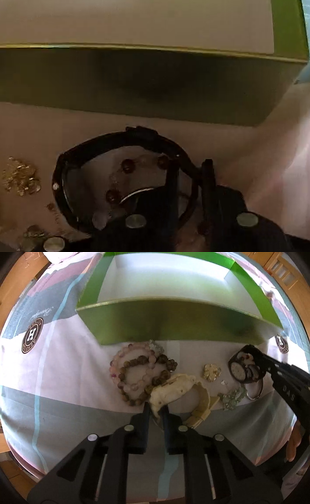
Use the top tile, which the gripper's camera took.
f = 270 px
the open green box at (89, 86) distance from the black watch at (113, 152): 1.8 inches
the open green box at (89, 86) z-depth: 4.8 inches
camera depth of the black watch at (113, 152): 6.0 inches
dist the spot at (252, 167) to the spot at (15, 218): 5.8 inches
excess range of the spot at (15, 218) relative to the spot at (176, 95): 1.2 inches
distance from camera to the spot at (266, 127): 5.6 inches
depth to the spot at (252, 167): 5.5 inches
